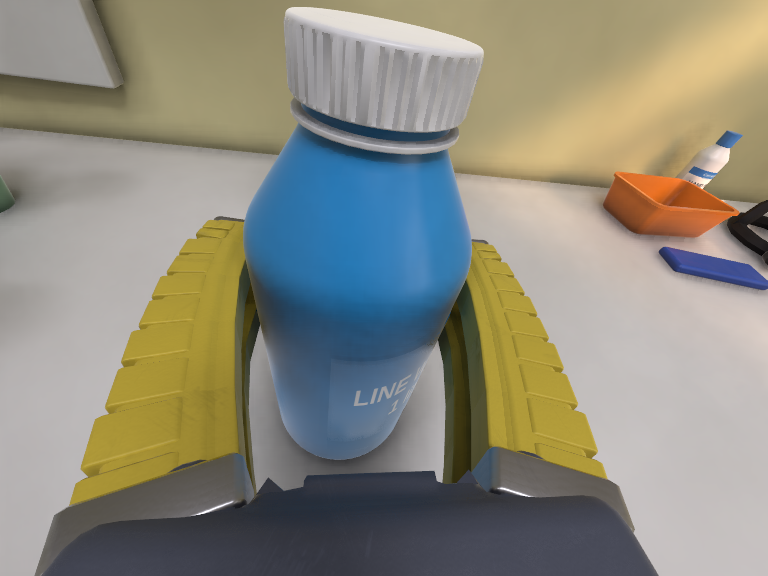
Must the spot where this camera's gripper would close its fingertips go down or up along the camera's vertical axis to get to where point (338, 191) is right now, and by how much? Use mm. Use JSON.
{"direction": "up", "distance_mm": 18}

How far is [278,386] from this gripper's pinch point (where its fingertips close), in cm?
6.9

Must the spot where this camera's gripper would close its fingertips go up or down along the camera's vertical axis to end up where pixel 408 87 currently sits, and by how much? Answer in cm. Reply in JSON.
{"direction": "up", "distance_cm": 3.6}

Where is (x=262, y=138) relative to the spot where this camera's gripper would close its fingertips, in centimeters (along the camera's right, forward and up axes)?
(-18.2, 33.9, 23.4)

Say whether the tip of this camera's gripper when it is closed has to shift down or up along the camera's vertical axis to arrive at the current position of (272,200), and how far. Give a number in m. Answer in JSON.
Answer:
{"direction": "up", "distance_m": 0.019}

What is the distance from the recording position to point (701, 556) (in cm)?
19.7

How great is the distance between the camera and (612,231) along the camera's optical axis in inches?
19.56

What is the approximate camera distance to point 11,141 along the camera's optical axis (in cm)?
40.6

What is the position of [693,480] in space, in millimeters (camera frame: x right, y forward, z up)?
(238, 231, -148)

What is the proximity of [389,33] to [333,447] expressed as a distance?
0.606ft

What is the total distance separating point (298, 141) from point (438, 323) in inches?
2.95

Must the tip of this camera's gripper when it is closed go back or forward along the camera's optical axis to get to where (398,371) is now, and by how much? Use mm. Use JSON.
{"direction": "back", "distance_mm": 27}

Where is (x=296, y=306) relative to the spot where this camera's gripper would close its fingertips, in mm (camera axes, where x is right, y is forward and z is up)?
(-13, -55, -13)

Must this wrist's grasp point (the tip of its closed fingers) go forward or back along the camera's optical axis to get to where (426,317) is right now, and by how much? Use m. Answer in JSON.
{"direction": "back", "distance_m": 0.047}

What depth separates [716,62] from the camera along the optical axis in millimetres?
485

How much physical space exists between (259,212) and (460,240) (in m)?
0.07

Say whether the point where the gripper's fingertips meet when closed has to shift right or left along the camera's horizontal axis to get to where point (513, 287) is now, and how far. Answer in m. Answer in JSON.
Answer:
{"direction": "right", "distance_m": 0.062}

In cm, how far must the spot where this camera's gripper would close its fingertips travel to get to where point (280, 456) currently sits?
14.1

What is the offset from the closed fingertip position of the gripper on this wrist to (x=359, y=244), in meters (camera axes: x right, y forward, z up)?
(0.007, -0.064, 0.005)

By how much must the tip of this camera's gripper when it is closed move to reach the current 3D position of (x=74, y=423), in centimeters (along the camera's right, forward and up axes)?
(-18.6, 4.8, -9.5)
